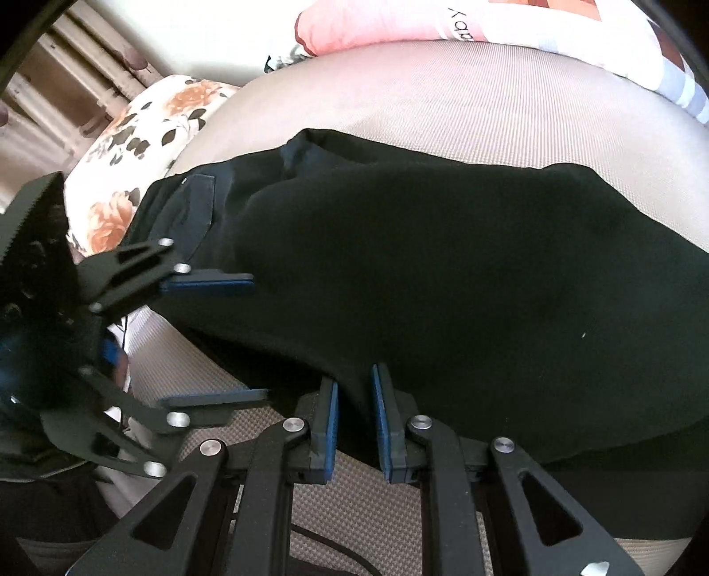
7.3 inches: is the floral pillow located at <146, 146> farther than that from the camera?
yes
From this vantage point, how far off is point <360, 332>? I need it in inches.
5.8 inches
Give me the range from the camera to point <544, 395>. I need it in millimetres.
105 millimetres
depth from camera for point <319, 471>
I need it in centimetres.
6.6 centimetres
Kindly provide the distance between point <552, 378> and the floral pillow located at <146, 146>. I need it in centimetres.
81.6 centimetres
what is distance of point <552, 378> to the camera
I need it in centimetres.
10.6 centimetres
